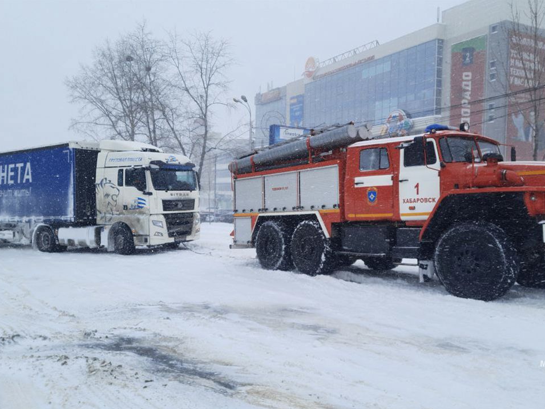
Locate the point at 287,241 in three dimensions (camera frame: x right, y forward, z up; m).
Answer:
(0.35, 10.77, -0.83)

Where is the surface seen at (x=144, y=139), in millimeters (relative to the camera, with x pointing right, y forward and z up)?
(-8486, 32694, 4340)

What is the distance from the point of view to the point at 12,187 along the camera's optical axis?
18.1 m

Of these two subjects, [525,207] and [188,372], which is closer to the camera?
[188,372]

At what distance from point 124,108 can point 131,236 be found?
58.2 ft

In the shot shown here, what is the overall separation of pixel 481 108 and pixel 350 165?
46.3 m

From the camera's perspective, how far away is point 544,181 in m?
6.69

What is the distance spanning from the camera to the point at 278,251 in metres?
10.8

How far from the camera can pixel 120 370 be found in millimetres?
4282

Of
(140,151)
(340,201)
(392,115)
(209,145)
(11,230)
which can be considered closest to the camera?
(340,201)

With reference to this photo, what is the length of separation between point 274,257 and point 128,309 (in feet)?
14.9

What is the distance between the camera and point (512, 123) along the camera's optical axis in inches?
1972

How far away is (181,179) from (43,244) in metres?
5.62

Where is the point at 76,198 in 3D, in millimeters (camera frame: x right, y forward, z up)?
(-6236, 15847, 192)

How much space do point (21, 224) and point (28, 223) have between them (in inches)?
21.6

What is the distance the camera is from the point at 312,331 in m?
5.50

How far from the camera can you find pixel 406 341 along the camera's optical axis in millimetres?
5018

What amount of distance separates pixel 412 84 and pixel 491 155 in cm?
5348

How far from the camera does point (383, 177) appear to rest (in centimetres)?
860

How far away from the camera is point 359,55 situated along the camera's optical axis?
66787mm

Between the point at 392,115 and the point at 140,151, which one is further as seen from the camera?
the point at 392,115

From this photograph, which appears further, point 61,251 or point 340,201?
point 61,251

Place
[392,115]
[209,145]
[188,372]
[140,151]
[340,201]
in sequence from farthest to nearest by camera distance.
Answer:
[392,115] > [209,145] > [140,151] > [340,201] > [188,372]
